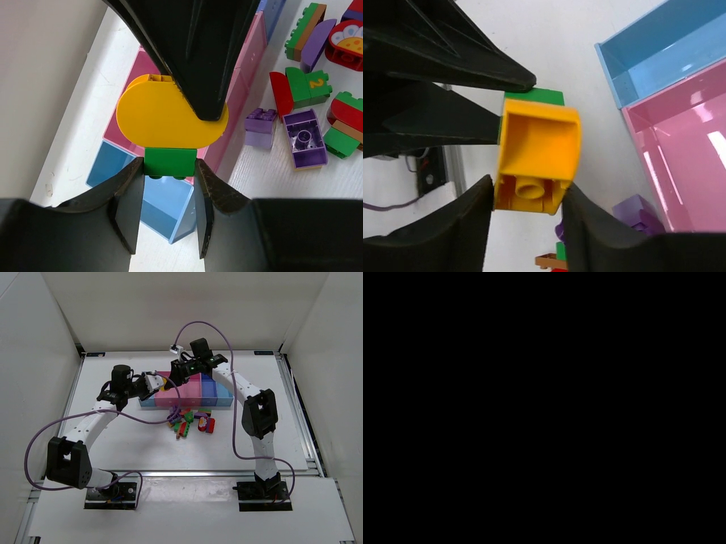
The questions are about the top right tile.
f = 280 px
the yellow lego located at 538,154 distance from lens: 11.3 cm
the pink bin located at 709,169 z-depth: 26.2 cm
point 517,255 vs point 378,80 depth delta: 22.9 cm
